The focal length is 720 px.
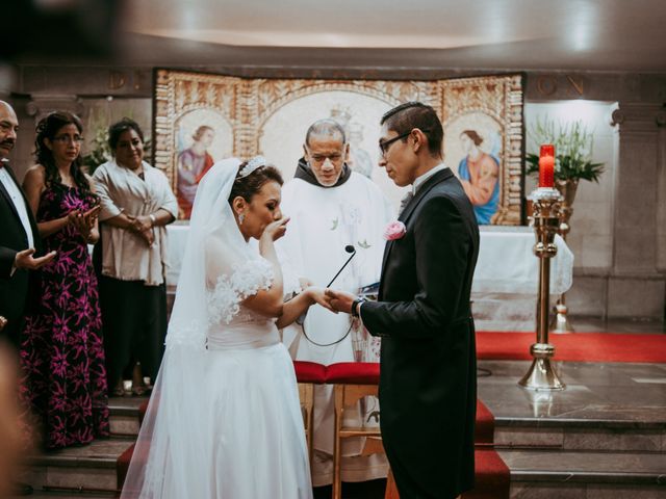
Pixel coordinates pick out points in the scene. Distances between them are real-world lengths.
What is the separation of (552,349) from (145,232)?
3.05 meters

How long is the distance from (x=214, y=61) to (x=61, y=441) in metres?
7.19

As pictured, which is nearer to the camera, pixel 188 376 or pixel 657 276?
pixel 188 376

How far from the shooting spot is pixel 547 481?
13.8ft

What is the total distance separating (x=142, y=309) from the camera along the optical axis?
501 centimetres

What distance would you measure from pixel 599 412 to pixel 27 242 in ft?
12.1

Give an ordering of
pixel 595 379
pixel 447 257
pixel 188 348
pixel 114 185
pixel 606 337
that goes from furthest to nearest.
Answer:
pixel 606 337, pixel 595 379, pixel 114 185, pixel 188 348, pixel 447 257

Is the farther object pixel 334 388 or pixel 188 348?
pixel 334 388

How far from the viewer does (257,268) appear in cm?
284

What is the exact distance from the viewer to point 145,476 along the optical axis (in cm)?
287

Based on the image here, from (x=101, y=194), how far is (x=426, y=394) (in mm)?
3129

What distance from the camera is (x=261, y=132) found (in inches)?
382

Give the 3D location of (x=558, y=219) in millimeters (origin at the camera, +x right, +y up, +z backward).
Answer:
(1627, 214, -5207)

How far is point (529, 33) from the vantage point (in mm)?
8703

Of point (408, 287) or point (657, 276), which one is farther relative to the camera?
point (657, 276)

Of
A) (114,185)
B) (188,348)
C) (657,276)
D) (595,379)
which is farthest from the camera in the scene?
(657,276)

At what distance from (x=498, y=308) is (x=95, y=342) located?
5534 mm

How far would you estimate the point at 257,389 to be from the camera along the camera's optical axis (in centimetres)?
288

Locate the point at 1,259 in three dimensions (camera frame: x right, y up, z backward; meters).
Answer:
(-1.59, -0.05, -3.47)

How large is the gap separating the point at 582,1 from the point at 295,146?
4069mm

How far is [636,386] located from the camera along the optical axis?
18.6 ft

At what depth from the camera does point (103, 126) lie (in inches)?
401

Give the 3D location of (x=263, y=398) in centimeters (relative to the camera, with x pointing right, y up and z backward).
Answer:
(-28, -60, -289)
